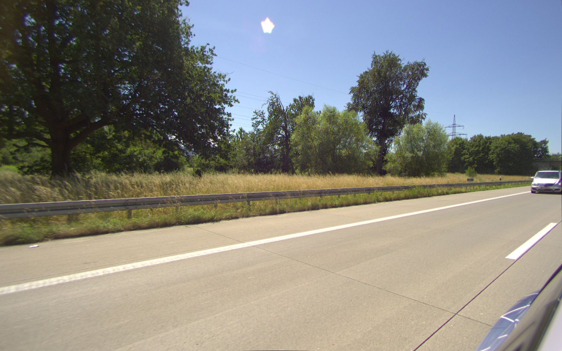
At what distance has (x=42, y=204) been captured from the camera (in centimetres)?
671

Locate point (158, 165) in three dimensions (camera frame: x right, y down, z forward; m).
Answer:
(-17.38, -0.94, 42.56)

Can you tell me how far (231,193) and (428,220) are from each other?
6.40 m

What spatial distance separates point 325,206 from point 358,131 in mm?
25142

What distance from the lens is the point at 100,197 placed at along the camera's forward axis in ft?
27.4

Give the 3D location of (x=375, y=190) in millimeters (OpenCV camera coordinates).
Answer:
(5364, 952, 15895)

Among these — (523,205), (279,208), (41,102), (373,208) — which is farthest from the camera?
(41,102)

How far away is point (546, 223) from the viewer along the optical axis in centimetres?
864

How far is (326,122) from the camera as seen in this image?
32.8m

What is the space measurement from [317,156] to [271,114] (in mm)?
15900

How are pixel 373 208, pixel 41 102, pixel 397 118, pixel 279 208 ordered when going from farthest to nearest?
1. pixel 397 118
2. pixel 41 102
3. pixel 373 208
4. pixel 279 208

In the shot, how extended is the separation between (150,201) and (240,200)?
300 cm

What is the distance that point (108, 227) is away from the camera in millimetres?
7144

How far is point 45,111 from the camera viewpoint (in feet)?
55.6

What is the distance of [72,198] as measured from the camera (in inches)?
341

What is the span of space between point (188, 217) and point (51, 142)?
14.2 m

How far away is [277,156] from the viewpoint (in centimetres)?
4963

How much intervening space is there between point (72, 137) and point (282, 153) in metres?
35.9

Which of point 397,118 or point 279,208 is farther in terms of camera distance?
point 397,118

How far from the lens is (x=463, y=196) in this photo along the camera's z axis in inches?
719

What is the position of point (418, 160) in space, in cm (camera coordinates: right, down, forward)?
(1854, -144, 3811)

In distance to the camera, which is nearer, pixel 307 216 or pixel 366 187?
pixel 307 216

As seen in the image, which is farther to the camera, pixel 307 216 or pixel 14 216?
pixel 307 216
